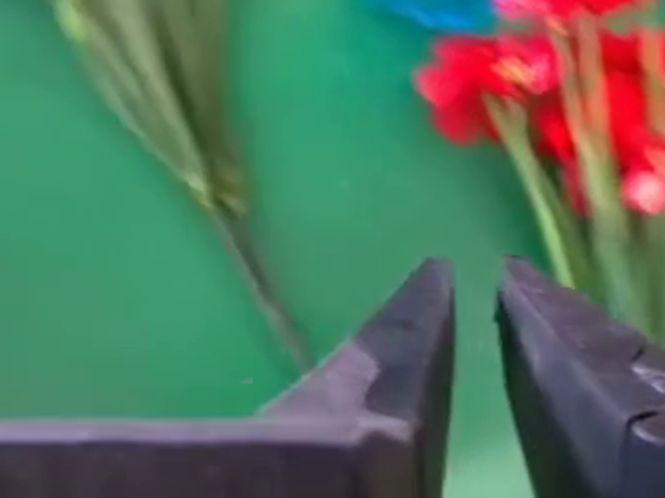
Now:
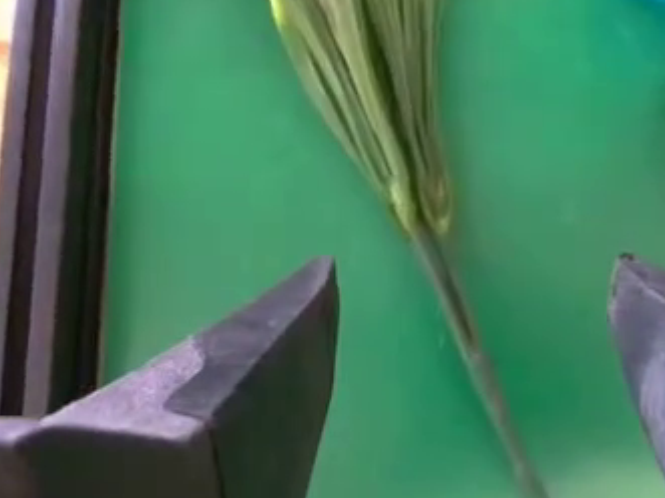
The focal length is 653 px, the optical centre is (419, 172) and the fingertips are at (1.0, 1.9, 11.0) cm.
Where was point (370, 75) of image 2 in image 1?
[167, 81]
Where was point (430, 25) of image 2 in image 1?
[218, 39]
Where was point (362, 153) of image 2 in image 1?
[162, 147]
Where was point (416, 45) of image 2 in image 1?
[207, 56]
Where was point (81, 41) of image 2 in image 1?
out of view
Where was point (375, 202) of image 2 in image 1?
[176, 188]
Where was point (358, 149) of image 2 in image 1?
[158, 144]
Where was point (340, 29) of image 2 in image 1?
[136, 43]
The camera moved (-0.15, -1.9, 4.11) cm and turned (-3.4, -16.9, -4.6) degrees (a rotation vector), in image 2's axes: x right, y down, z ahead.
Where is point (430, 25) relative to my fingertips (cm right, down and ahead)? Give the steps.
Same point in image 1: (218, 39)
Lens distortion: small
With the camera's turn undone = (218, 39) rotated by (3.4, 16.9, 4.6) degrees = (427, -3)
Disparity in y = -3 - 25 = -28 px
Pixels from centre = -3 - 172 = -175 px
Depth = (focal length * move down - pixels from centre * move ahead) / disparity = (653 * (-1.9) - (-175) * 4.11) / (-28) = (-1240.7 - (-719.25)) / (-28) = -521.45 / (-28) = 18.6 cm
Right of the camera = (x - centre x) * depth / focal length = (430 - 419) * 18.6 / 653 = 0.3 cm
Down from the camera = (y - centre y) * depth / focal length = (25 - 172) * 18.6 / 653 = -4.2 cm
From the fingertips = (right, down, depth) - fingertips = (0.3, -4.2, 18.6) - (1.0, 1.9, 11.0) = (-0.7, -6.1, 7.6) cm
If I closed now, would that point be between the fingertips? no
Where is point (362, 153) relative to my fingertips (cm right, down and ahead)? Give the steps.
Same point in image 1: (162, 147)
Lens distortion: small
With the camera's turn undone = (162, 147) rotated by (3.4, 16.9, 4.6) degrees = (370, 99)
Disparity in y = 99 - 153 = -54 px
Pixels from centre = 99 - 172 = -73 px
Depth = (focal length * move down - pixels from centre * move ahead) / disparity = (653 * (-1.9) - (-73) * 4.11) / (-54) = (-1240.7 - (-300.03)) / (-54) = -940.67 / (-54) = 17.4 cm
Right of the camera = (x - centre x) * depth / focal length = (362 - 419) * 17.4 / 653 = -1.5 cm
Down from the camera = (y - centre y) * depth / focal length = (153 - 172) * 17.4 / 653 = -0.5 cm
From the fingertips = (right, down, depth) - fingertips = (-1.5, -0.5, 17.4) - (1.0, 1.9, 11.0) = (-2.5, -2.4, 6.4) cm
If I closed now, would that point be between the fingertips? no
